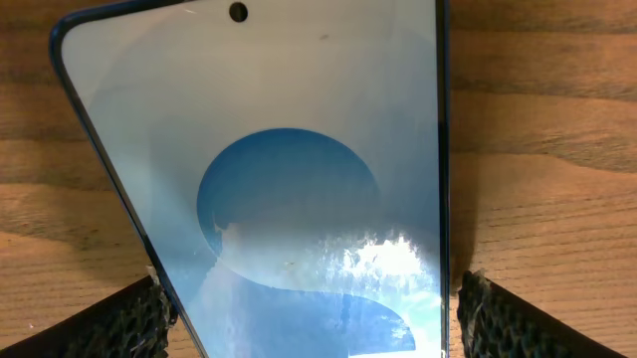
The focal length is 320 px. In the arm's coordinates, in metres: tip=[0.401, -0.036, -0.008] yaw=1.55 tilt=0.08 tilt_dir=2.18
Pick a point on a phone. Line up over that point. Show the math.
Phone: at (298, 149)
Going straight down, the gripper lands at: (317, 293)
Gap right in the picture ≈ -0.005 m
Gap up in the picture ≈ 0.045 m
Picture right, in the arm's axes = (cos(yaw), sin(yaw)) = (cos(1.55), sin(1.55)) = (0.021, 1.000)
Picture up, in the arm's axes = (-sin(yaw), cos(yaw)) = (-1.000, 0.021)
Move = gap right × picture right + gap up × picture up = -0.005 × (0.021, 1.000) + 0.045 × (-1.000, 0.021) = (-0.045, -0.004) m
New position = tip + move = (0.401, -0.036) + (-0.045, -0.004) = (0.356, -0.040) m
Length of the move = √((-0.045)² + (-0.004)²) = 0.045 m
Lined up before moving (within 0.02 m)? 0.045 ≥ 0.02, so no
